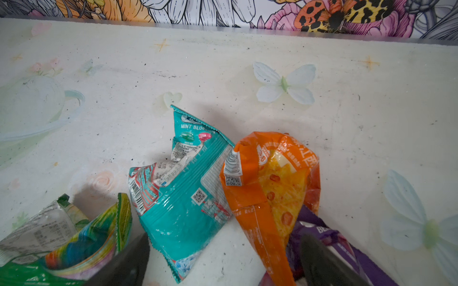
Prompt: gripper goes 3 cm forward, fingertips past the teal packet at (177, 193)?
Response: no

Prompt: which way does the teal packet at (177, 193) need to move to get to the orange packet at (269, 176)? left or right?
Response: right

Prompt: Moving the orange packet at (269, 176) horizontally to reach the green packet at (51, 258): right or left?
Response: left

Prompt: with the teal packet at (177, 193) as reference, is the green packet at (51, 258) up or down in the image
Response: down

Prompt: Picture-wise, does getting the green packet at (51, 258) to the orange packet at (269, 176) require moving it down or up?
Response: up

